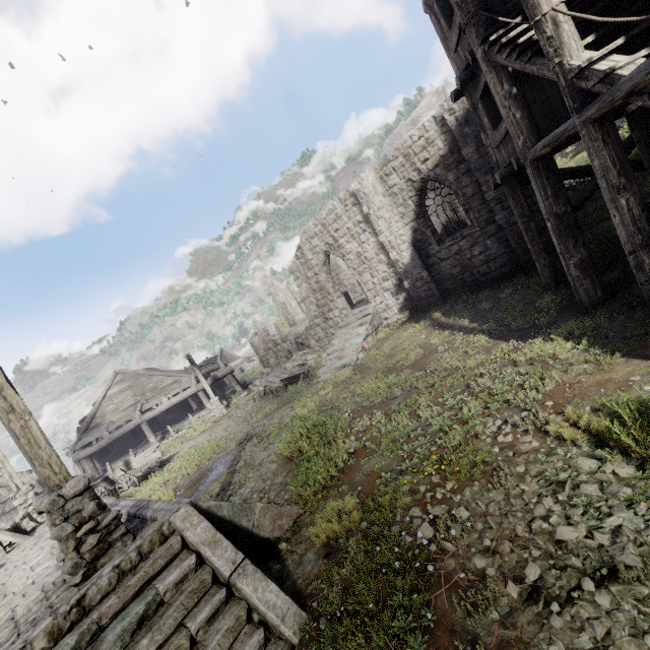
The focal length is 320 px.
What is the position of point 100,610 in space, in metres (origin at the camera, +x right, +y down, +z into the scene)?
(-2.59, 3.29, 3.74)

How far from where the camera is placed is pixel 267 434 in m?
11.8

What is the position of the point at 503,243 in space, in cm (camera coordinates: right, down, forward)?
(763, -350, 1391)

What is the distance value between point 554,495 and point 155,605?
486 centimetres

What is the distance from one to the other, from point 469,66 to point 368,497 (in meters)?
10.6

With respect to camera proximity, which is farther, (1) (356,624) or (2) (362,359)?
(2) (362,359)

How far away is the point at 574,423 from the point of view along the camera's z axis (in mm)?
4570

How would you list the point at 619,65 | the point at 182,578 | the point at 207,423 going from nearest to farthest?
the point at 182,578
the point at 619,65
the point at 207,423

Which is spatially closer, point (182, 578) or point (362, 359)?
point (182, 578)

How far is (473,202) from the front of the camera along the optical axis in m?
14.0

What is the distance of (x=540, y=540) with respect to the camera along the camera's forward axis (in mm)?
3316

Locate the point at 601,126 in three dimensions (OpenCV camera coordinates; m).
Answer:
(4.44, -3.19, 5.21)

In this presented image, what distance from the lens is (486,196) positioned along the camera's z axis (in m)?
13.3

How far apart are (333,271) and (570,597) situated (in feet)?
97.6

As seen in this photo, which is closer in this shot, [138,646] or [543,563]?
[543,563]

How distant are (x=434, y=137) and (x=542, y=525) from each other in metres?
14.7

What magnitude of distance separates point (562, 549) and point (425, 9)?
42.4ft

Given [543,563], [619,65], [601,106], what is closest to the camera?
[543,563]

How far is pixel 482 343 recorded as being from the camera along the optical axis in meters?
10.1

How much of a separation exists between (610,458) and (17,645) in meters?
6.75

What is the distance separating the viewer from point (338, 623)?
136 inches

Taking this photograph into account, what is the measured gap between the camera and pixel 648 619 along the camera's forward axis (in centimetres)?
239

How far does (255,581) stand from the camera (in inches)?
161
